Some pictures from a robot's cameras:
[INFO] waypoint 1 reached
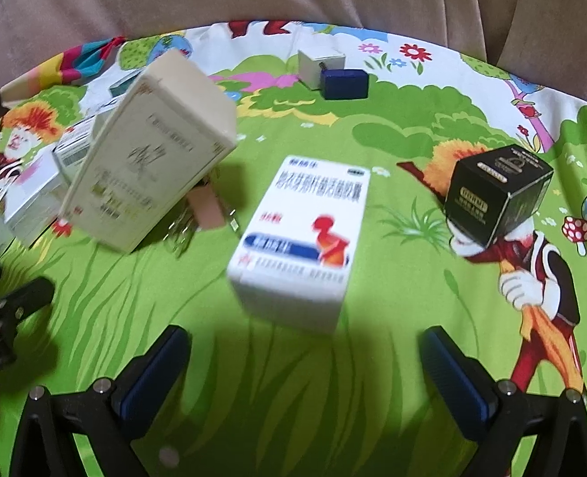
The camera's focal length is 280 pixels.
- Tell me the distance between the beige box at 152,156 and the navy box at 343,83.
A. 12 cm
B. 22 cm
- B.
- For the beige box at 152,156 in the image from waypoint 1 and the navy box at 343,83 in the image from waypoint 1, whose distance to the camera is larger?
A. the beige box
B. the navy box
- B.
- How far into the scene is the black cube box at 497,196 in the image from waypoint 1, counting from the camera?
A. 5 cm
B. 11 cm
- B.
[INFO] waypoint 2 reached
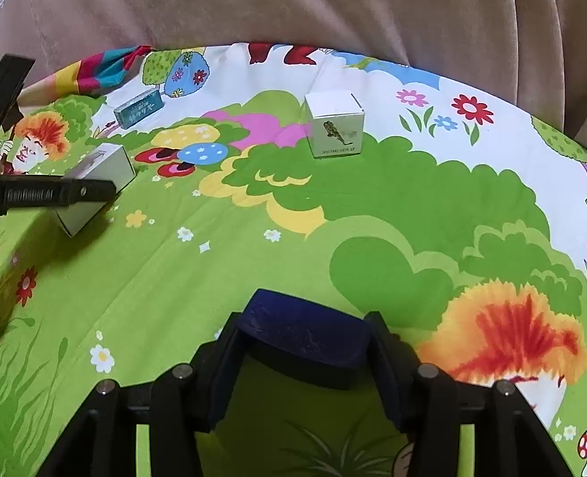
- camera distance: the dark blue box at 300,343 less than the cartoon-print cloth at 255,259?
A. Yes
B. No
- A.
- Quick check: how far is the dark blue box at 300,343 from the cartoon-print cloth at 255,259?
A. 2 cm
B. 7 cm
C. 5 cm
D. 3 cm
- B.
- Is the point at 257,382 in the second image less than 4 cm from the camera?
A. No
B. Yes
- A.
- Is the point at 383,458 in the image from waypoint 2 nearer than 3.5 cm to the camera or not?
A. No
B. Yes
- A.
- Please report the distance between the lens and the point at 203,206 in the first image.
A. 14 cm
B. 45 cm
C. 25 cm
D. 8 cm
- A.
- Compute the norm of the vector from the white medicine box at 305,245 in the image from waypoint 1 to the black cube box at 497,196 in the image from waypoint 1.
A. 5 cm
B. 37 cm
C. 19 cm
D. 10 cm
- D.
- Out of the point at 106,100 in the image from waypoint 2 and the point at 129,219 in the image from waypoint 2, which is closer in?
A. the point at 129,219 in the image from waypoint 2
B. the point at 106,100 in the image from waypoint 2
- A.
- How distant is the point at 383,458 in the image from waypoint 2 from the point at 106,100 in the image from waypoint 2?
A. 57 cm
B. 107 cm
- A.
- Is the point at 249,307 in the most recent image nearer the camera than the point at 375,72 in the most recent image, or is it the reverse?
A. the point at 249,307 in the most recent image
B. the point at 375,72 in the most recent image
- A.
